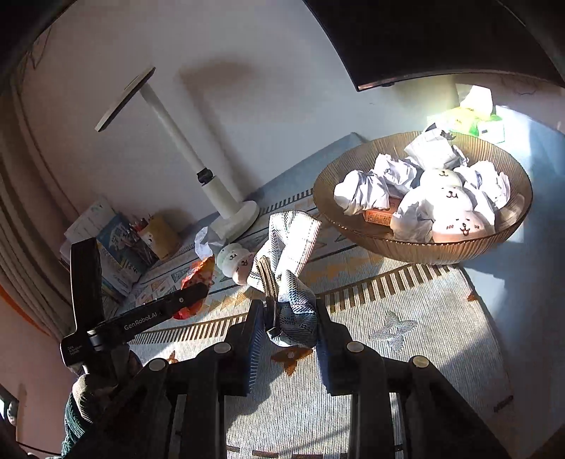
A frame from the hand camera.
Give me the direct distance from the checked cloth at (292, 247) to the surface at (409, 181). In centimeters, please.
~19.7 centimeters
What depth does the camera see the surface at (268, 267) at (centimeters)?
~14.4 centimeters
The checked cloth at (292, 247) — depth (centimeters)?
~14.5 centimeters
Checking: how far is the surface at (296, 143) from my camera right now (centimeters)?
~46.4 centimeters
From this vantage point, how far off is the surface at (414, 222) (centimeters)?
~18.3 centimeters
